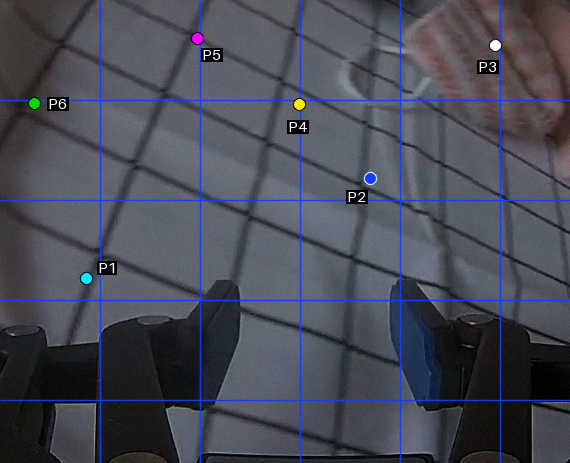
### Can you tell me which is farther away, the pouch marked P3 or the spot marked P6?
the pouch marked P3

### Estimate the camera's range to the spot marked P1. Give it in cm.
18.5 centimetres

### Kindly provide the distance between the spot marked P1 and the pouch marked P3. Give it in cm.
25.0 centimetres

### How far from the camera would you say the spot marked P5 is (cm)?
25.3 centimetres

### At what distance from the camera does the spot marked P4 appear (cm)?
26.6 centimetres

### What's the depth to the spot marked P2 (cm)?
26.8 centimetres

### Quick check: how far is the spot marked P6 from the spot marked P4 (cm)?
11.9 centimetres

